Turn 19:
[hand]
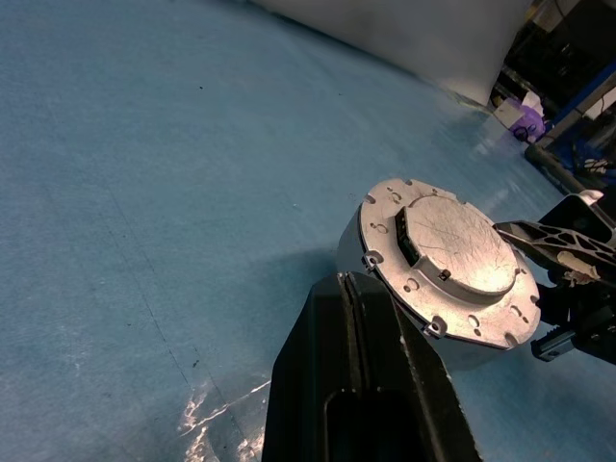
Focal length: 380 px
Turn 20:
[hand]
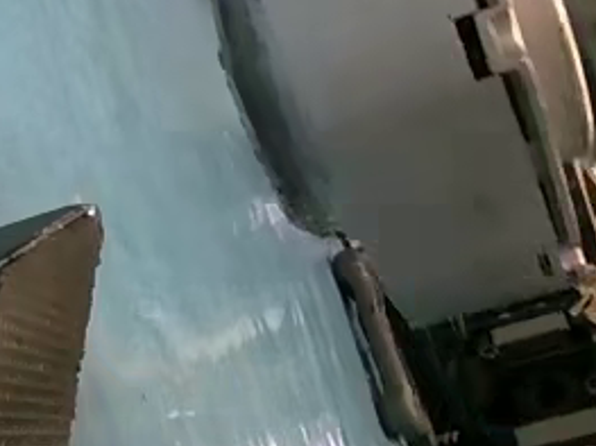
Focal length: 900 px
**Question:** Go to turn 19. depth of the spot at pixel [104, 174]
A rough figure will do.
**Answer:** Roughly 17 cm from the viewpoint.

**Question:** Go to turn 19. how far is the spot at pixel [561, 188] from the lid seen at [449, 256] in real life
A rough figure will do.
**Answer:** They're about 77 cm apart.

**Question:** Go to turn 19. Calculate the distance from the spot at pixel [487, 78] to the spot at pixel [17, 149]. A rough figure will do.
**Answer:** Best guess: 95 cm.

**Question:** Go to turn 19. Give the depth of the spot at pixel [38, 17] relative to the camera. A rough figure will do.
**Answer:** Estimated at 23 cm.

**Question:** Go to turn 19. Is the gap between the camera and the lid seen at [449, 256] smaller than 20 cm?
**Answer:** Yep

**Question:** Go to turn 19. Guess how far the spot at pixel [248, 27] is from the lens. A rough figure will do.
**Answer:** Maybe 42 cm.

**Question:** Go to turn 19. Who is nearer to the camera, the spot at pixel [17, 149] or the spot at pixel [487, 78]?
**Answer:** It looks like the spot at pixel [17, 149] is nearer.

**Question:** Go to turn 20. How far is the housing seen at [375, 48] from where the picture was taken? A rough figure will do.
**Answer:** About 10 cm from the camera.

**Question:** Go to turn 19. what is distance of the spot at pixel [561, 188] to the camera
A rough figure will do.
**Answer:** Its depth is about 76 cm.

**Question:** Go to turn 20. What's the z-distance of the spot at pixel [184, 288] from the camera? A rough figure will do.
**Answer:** It's about 41 cm away.

